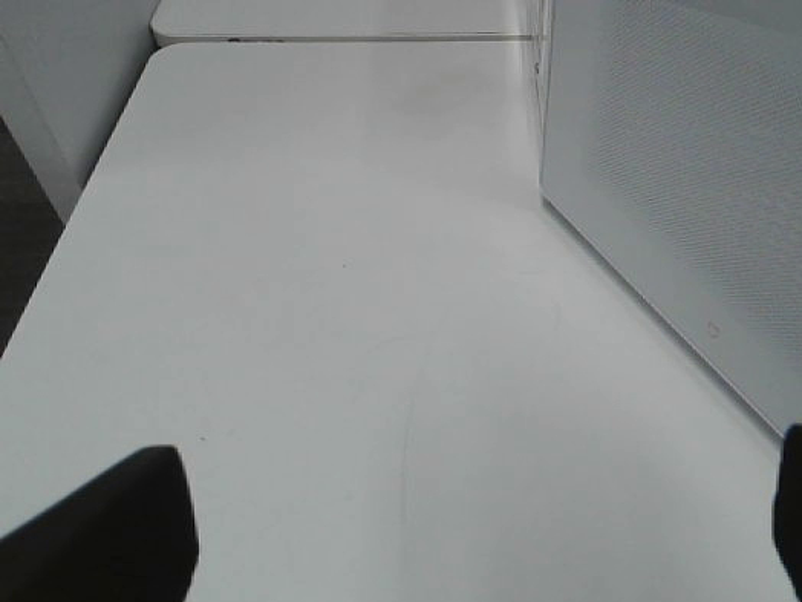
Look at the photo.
1. How much approach distance remains between the fingertips and the microwave @ 796,199?
9.1 in more.
2. Please state the horizontal and vertical adjustment that aligns the gripper's axis with the microwave @ 796,199.
Move 5.5 in to the right and 0.3 in up.
